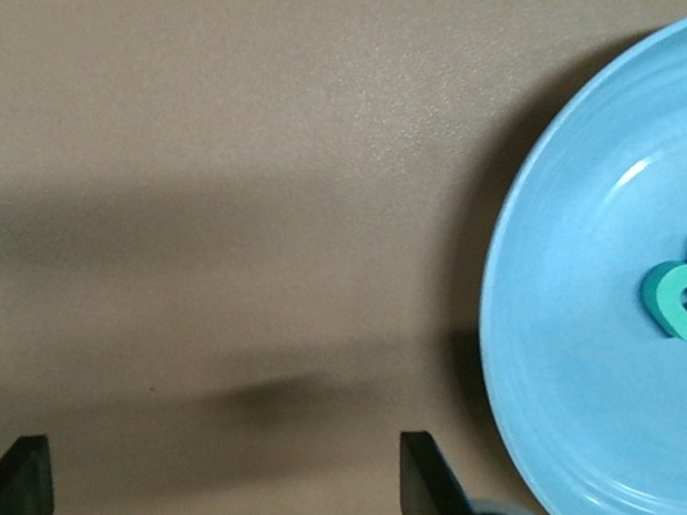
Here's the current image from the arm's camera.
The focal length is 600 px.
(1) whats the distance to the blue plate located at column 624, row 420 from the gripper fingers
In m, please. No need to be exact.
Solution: 0.14
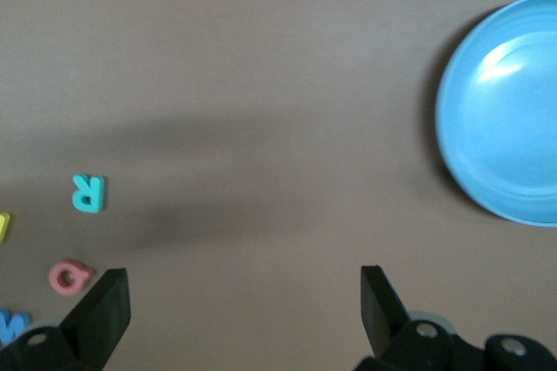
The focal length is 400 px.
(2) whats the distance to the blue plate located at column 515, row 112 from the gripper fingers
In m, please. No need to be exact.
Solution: 0.30
